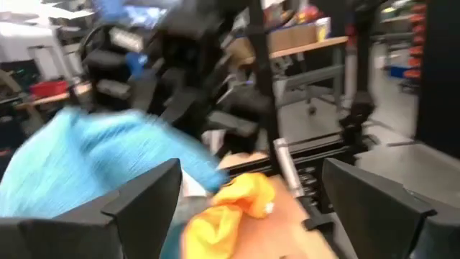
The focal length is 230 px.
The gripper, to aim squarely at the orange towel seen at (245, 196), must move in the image down.
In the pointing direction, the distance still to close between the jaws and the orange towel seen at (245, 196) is 330 mm.
